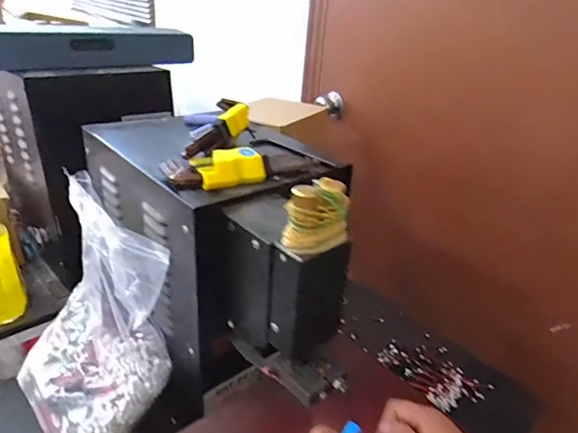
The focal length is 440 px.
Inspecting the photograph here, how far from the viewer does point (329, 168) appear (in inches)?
20.84

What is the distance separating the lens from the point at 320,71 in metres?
1.248

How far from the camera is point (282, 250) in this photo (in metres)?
0.386

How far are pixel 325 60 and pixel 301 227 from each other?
0.964 m

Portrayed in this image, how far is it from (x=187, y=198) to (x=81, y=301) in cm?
29.8

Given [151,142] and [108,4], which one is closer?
[151,142]

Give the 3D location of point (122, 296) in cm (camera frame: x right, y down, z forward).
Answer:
(-19.0, 9.1, 51.2)

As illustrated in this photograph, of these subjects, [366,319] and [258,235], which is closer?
[258,235]

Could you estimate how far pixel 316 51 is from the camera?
1.244 metres

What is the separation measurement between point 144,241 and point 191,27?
1586mm

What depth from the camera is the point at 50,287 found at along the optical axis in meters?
0.849

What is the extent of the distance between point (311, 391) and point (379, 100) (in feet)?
2.743

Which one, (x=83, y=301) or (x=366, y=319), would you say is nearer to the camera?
(x=83, y=301)

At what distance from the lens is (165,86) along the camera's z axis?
845 mm

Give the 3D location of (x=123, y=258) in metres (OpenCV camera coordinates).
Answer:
(-0.187, 0.048, 0.507)

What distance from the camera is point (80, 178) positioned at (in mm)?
644

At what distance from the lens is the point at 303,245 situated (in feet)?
1.237

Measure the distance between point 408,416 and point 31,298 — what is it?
0.700 m

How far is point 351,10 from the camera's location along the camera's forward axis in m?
1.070

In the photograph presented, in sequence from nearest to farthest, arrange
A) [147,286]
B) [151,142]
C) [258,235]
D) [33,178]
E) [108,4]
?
[258,235] → [147,286] → [151,142] → [33,178] → [108,4]

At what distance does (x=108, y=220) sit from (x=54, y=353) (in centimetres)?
21.0

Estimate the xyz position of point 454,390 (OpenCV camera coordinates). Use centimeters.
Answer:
(26.6, 27.9, 68.5)

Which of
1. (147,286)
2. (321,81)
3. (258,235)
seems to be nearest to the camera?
(258,235)
